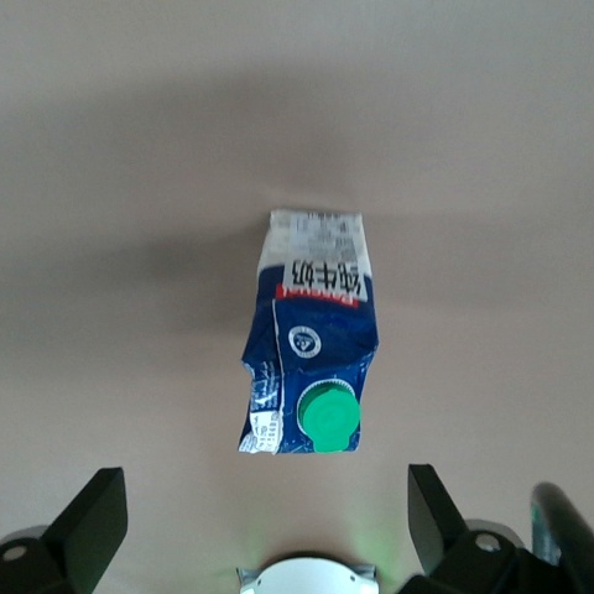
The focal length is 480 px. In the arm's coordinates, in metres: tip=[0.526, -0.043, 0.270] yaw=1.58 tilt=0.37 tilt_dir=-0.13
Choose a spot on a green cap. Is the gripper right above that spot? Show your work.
Green cap: at (329, 413)
Going straight down, the gripper lands at: (283, 341)
Offset right in the image ≈ 0.023 m
Offset up in the image ≈ -0.031 m
Image right, in the arm's axes = (cos(yaw), sin(yaw)) = (cos(1.58), sin(1.58)) = (-0.009, 1.000)
Image up, in the arm's axes = (-sin(yaw), cos(yaw)) = (-1.000, -0.009)
Move = offset right × image right + offset up × image up = 0.023 × (-0.009, 1.000) + (-0.031) × (-1.000, -0.009) = (0.031, 0.023) m
Goal = tip + move = (0.526, -0.043) + (0.031, 0.023) = (0.557, -0.020) m
Distance to move = √(0.031² + 0.023²) = 0.039 m
Lined up (within 0.02 m)? 0.039 ≥ 0.02, so no
